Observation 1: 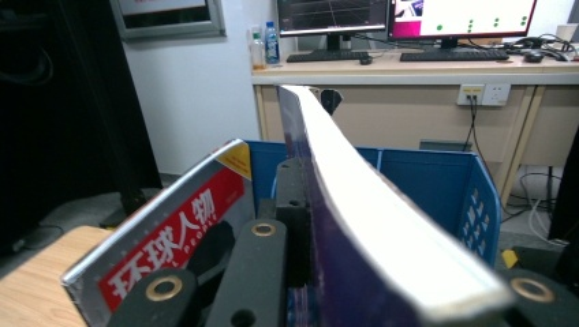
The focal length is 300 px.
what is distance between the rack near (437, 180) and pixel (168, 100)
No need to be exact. 1.7 m
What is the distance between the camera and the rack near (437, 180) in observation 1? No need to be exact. 0.3 m
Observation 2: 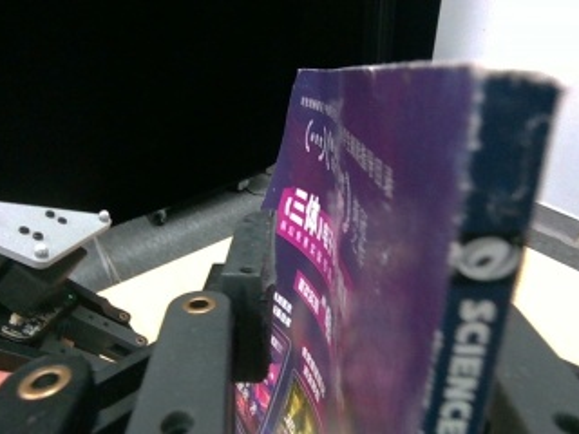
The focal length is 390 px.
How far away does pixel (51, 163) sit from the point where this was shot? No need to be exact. 1.2 m
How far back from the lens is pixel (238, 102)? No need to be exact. 1.5 m
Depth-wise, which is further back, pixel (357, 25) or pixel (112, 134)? Pixel (357, 25)
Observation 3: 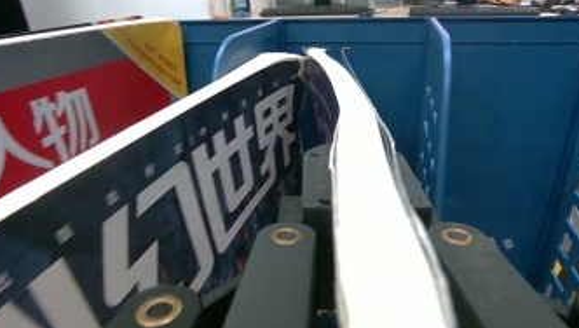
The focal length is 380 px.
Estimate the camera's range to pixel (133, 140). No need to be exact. 0.1 m
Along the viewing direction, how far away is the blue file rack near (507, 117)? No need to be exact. 0.2 m
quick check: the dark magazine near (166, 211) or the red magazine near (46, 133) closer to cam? The dark magazine
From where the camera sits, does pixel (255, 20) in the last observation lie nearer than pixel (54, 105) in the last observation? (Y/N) N
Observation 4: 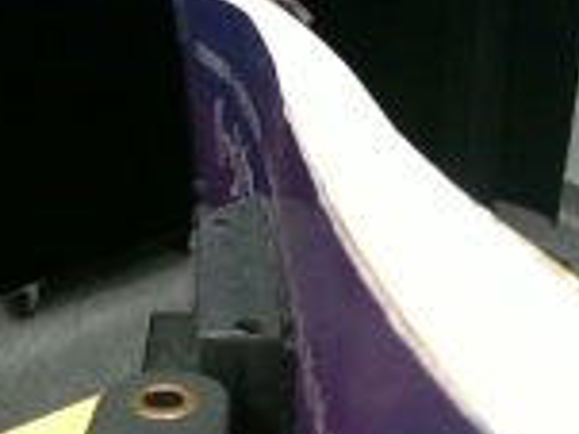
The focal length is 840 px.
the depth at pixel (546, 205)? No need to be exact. 1.6 m
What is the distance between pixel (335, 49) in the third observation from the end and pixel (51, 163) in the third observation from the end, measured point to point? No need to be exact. 1.1 m
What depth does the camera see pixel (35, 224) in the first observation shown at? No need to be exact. 1.5 m
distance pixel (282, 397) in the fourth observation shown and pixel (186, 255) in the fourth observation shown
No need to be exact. 1.8 m
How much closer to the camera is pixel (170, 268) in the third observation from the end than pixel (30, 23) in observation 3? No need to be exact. 1.1 m
